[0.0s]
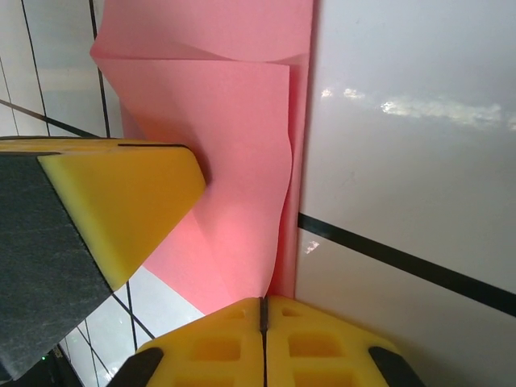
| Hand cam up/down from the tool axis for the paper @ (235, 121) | up |
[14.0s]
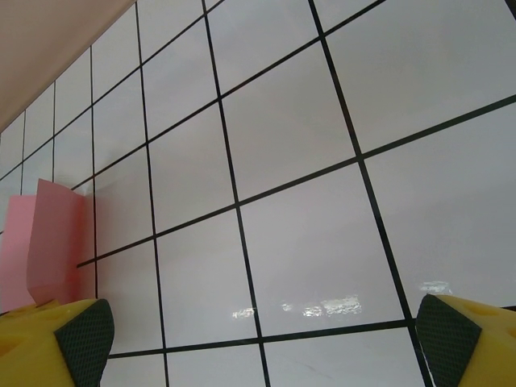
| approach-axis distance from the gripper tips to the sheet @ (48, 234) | 218 mm |
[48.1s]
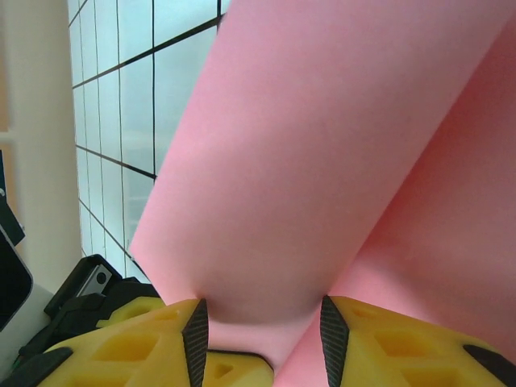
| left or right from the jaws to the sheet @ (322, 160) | right |
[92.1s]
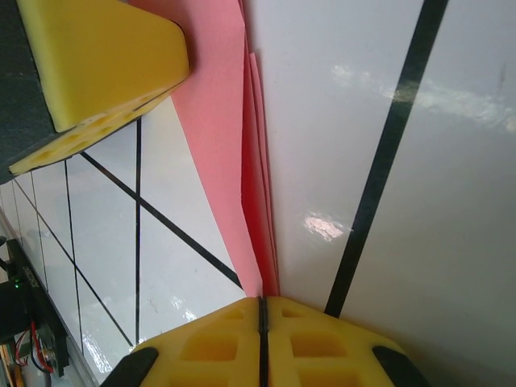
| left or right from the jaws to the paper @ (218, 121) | left |
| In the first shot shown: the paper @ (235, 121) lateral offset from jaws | 8 mm to the left |
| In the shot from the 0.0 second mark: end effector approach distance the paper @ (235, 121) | 18 mm |
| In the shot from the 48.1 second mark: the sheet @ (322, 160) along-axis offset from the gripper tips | 6 mm |
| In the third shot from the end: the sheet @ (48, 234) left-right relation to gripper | left |
